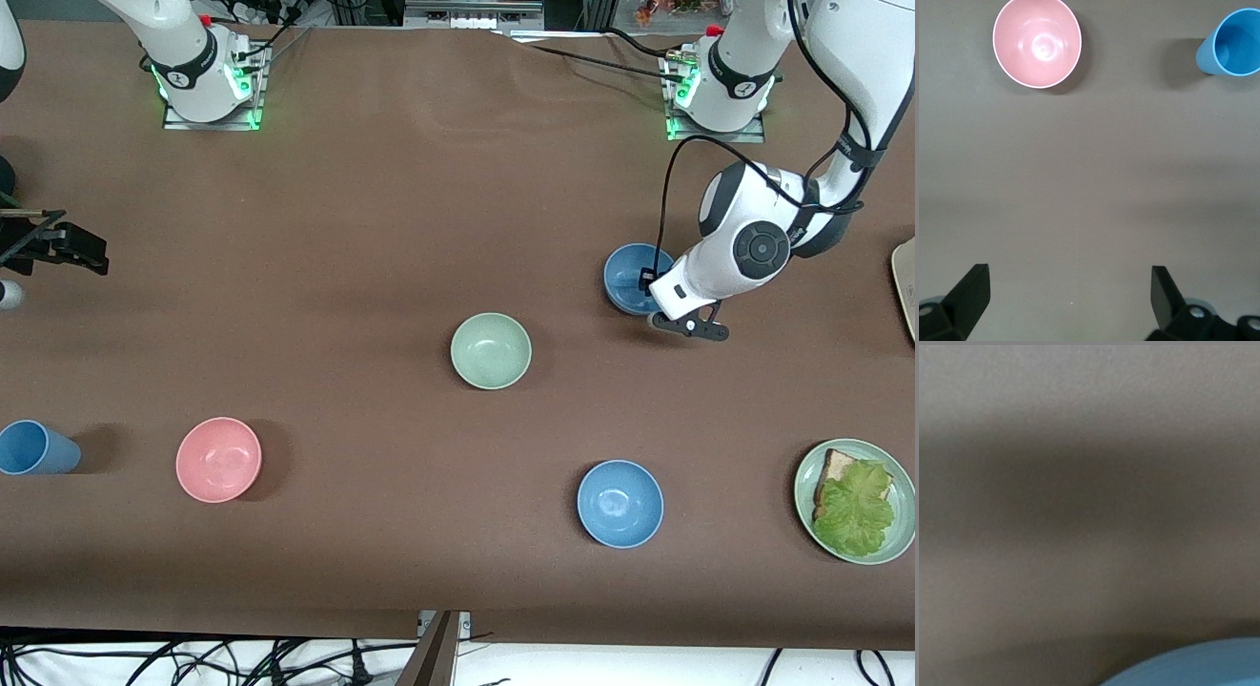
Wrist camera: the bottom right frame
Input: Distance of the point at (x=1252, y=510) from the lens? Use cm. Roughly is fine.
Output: 16 centimetres
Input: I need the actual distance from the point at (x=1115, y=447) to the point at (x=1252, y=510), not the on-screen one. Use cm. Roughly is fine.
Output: 4 centimetres
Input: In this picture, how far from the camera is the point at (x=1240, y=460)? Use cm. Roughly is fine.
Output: 15 centimetres
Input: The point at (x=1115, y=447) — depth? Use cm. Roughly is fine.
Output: 15 centimetres
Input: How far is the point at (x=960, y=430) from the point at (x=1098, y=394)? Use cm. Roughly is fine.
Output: 3 centimetres
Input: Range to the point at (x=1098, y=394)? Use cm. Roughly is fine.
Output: 15 centimetres
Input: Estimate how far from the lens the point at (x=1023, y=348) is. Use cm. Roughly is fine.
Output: 14 centimetres
